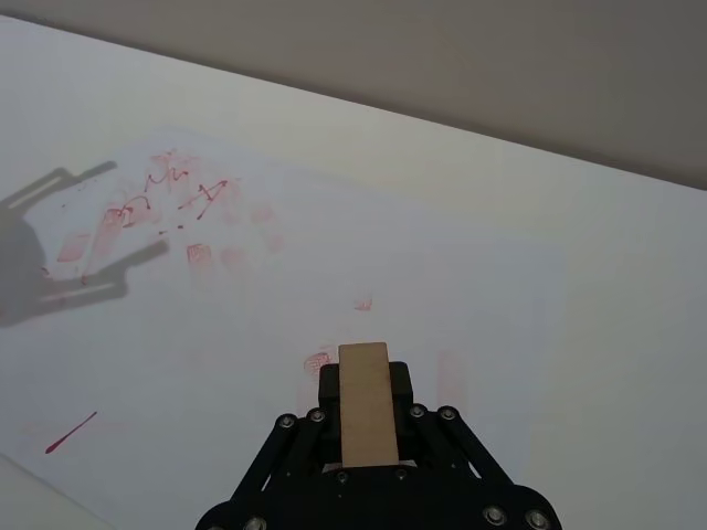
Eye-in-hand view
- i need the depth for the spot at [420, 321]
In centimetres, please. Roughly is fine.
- 22 centimetres
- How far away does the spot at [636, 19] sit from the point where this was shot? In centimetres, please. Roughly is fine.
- 23 centimetres
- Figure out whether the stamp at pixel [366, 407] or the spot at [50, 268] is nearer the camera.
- the stamp at pixel [366, 407]
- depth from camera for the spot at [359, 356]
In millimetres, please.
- 161 millimetres
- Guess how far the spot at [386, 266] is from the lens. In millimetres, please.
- 247 millimetres
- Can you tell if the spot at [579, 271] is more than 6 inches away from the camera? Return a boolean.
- true
